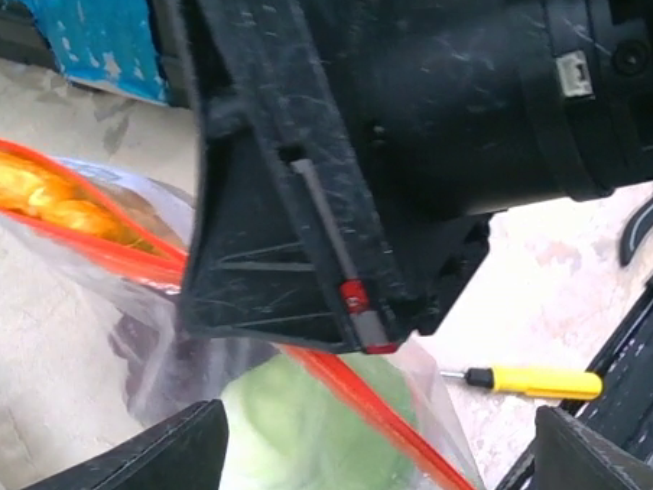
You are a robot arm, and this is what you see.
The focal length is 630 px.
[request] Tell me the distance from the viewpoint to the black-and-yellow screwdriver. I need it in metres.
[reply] 0.441 meters
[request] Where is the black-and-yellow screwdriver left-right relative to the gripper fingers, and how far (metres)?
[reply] right by 0.102 meters
